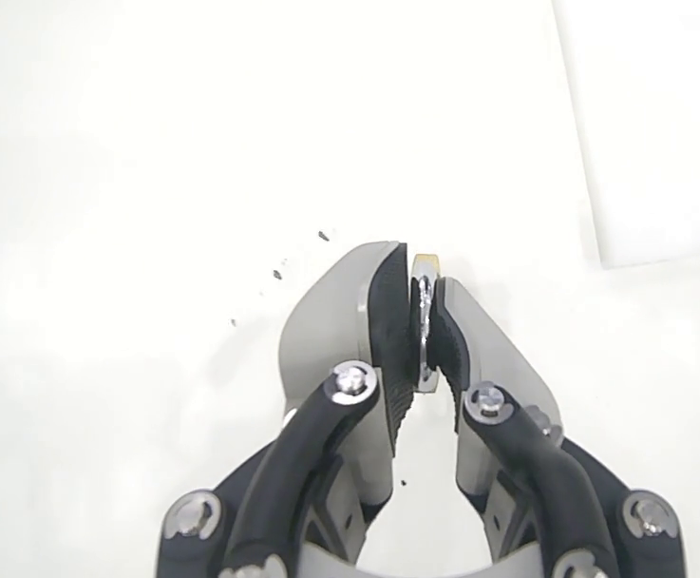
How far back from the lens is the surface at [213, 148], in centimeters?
18.9cm
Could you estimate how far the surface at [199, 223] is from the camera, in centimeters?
19.1cm
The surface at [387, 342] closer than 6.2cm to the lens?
no
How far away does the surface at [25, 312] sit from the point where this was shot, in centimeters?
20.0cm
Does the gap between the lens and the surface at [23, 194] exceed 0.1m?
yes
